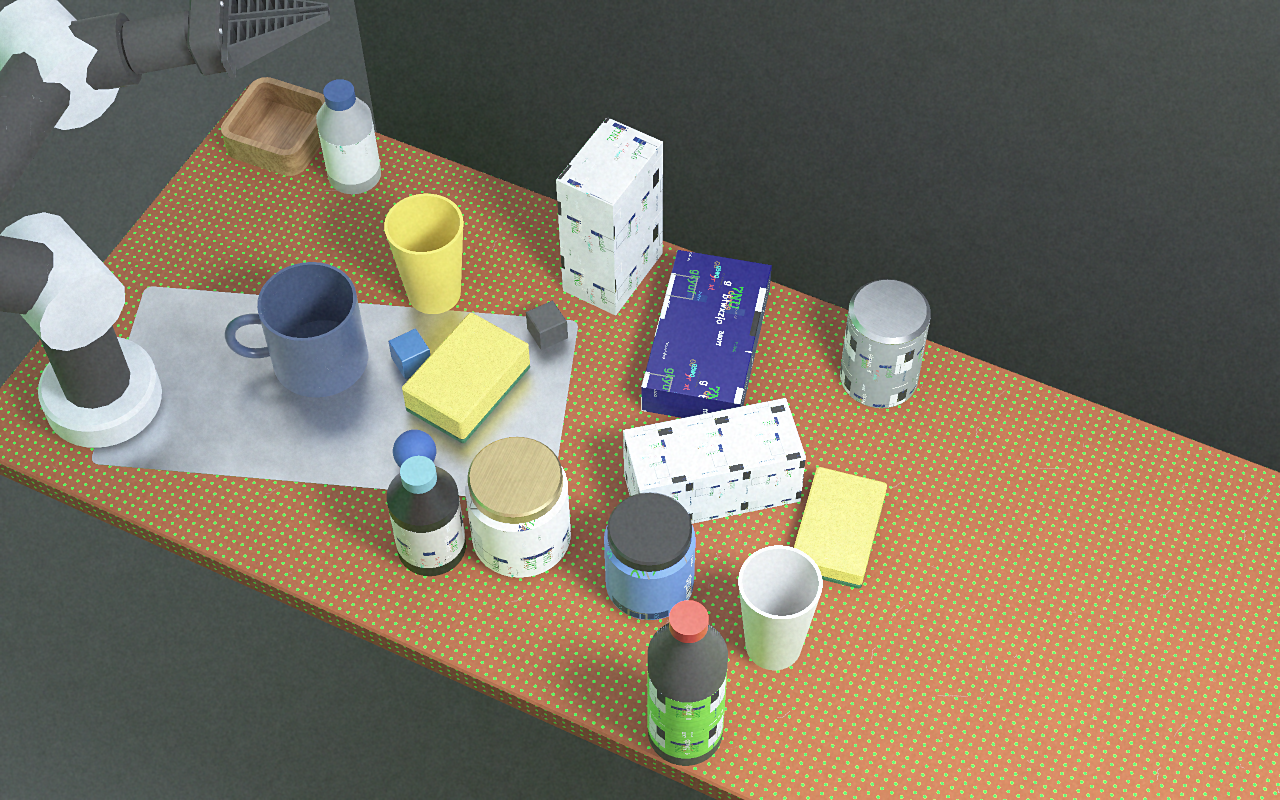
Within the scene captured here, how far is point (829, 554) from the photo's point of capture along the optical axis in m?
1.718

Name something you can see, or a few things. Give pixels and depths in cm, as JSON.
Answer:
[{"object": "bottle", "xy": [348, 139], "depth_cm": 192.3}, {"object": "block", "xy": [409, 352], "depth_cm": 184.0}]

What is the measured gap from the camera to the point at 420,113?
7.750 ft

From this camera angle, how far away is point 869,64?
195.0 cm

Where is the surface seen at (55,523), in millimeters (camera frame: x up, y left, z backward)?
(-172, 815, -2724)

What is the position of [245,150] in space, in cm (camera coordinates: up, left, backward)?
(25.5, 40.3, -199.7)

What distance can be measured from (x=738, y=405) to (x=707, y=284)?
0.461 feet

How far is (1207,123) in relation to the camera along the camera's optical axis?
180.8 centimetres

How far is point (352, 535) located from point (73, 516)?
1106 millimetres

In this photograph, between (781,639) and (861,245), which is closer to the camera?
(781,639)

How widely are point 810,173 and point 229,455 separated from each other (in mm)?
709

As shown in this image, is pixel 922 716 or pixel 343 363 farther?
pixel 343 363

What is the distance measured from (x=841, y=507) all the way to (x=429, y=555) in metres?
0.368

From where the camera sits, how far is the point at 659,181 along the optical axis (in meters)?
1.845

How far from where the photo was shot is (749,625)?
5.339 ft

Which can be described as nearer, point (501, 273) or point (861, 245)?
point (501, 273)

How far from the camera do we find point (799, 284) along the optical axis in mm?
2280

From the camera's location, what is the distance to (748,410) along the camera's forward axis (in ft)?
5.724
